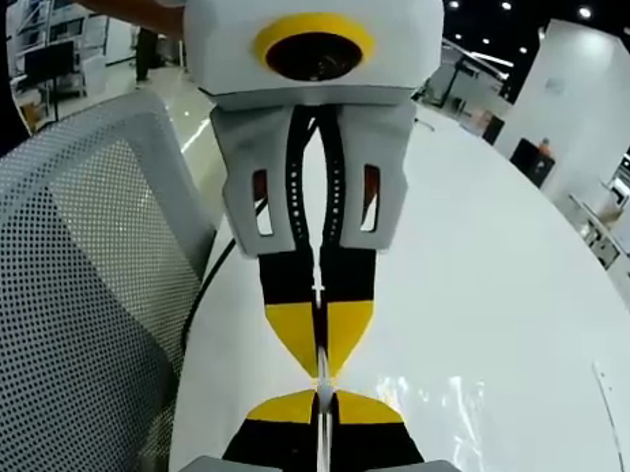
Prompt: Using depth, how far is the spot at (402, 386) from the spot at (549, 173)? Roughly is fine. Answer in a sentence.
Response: The 3D distance between the spot at (402, 386) and the spot at (549, 173) comes to 280 cm.

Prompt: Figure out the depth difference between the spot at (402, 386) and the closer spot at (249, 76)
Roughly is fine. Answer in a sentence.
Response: The front-to-back separation from the spot at (249, 76) back to the spot at (402, 386) is 14 cm.

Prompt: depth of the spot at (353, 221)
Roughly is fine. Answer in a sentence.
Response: The picture puts the spot at (353, 221) at a depth of 12 cm.

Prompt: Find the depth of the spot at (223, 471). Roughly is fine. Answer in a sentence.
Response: The camera sees the spot at (223, 471) at a depth of 5 cm.

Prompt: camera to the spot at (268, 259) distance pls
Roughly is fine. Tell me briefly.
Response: The spot at (268, 259) is at a depth of 13 cm.

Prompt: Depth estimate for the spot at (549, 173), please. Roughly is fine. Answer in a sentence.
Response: Seen from the camera, the spot at (549, 173) lies at a depth of 195 cm.

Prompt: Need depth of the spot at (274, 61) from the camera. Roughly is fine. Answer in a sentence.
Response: The z-distance from the camera to the spot at (274, 61) is 6 cm.

